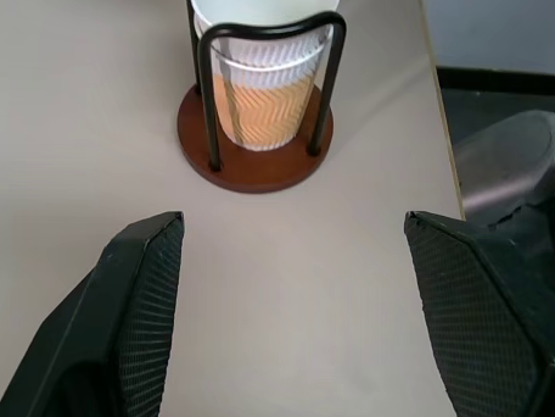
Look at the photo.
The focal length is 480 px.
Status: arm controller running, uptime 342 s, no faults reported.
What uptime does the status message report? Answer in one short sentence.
The reported uptime is 342 s.

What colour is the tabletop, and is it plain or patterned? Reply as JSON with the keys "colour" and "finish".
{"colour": "light grey", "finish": "plain"}

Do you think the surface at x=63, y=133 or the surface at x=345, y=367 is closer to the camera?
surface at x=345, y=367

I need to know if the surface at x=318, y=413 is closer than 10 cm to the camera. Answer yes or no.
no

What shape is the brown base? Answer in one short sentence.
The brown base is round.

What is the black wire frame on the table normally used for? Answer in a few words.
Holding cups

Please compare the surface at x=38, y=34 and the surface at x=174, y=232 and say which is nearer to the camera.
surface at x=174, y=232

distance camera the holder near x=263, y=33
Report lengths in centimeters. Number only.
20.4

